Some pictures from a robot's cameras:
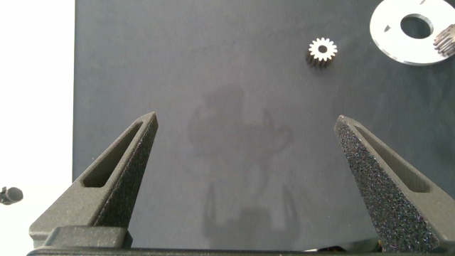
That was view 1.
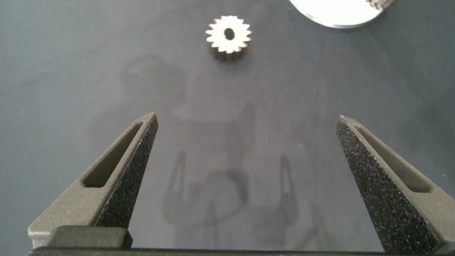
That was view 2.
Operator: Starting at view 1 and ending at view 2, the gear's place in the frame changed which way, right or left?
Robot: Left
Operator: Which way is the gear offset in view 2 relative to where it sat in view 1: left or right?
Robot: Left
